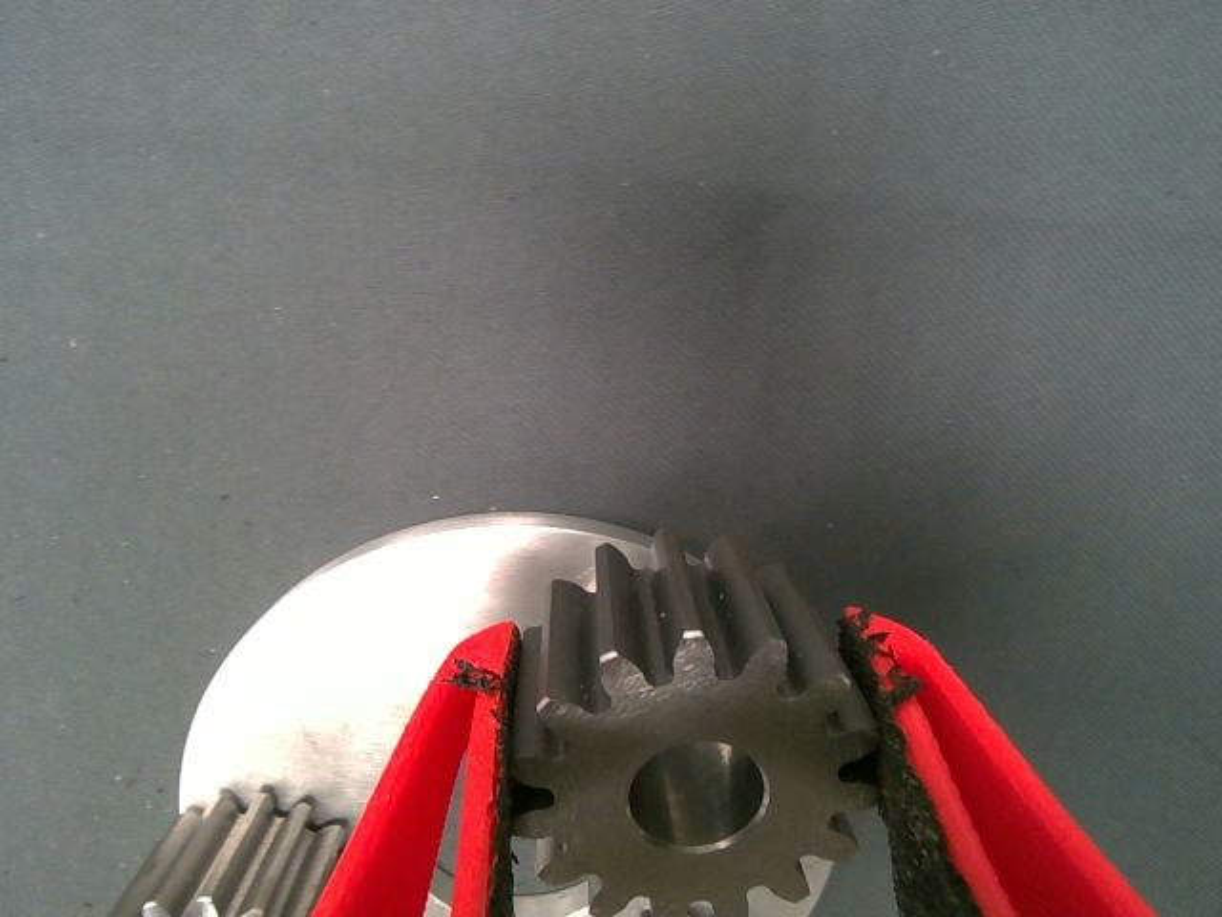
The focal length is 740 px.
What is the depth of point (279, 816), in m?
0.151
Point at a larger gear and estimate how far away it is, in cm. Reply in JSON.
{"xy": [694, 721], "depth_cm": 7.6}
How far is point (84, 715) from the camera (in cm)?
15.0
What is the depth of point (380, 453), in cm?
13.9
